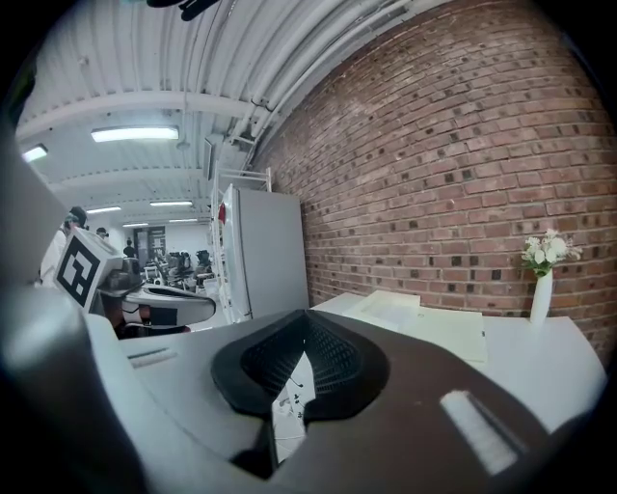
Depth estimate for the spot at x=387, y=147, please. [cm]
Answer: Its depth is about 65 cm.
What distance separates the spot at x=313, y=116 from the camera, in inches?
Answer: I'd say 41 in.
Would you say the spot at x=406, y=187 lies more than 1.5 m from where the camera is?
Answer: No.
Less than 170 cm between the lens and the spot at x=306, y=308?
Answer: Yes.
